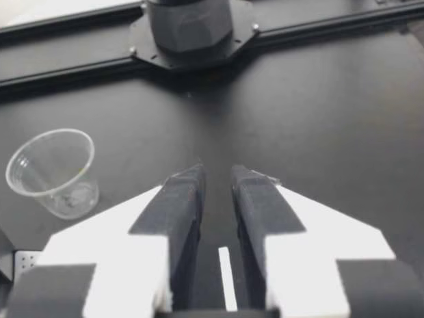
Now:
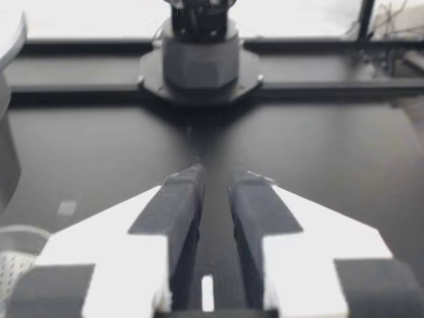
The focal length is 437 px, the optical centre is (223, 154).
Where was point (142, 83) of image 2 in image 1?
[135, 53]
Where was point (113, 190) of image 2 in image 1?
[120, 172]
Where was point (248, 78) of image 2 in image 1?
[243, 29]
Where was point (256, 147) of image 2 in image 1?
[260, 103]
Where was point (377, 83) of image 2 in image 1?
[384, 10]
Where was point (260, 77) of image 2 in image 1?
[255, 27]
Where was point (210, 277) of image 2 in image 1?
[227, 248]
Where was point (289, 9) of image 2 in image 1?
out of view
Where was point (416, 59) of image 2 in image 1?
out of view
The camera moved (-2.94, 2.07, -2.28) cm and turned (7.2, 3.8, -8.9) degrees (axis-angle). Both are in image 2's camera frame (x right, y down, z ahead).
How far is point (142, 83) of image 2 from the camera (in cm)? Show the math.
In image 1: (135, 53)
Lens distortion: small
Corrected for the turn = (135, 53) rotated by (-7.2, -3.8, 8.9) degrees = (119, 94)
Shift in x = 119 − 142 = -23 px
Pixels from centre = 119 − 223 = -104 px
Depth = (focal length × move right − pixels from centre × move ahead) ÷ shift = (437 × (-2.94) − (-104) × (-2.28)) ÷ (-23) = (-1284.78 − 237.12) ÷ (-23) = -1521.9 ÷ (-23) = 66.2 cm
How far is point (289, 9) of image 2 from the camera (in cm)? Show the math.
In image 1: out of view, so can't triangulate
Depth ≈ 84.8 cm
